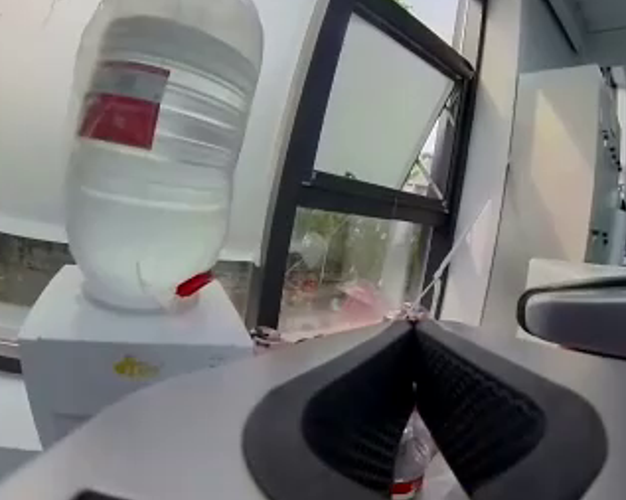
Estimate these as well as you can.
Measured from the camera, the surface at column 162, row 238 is 39.1 cm away.
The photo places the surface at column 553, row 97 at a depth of 92.1 cm.
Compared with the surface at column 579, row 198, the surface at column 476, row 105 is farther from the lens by 42.5 cm.
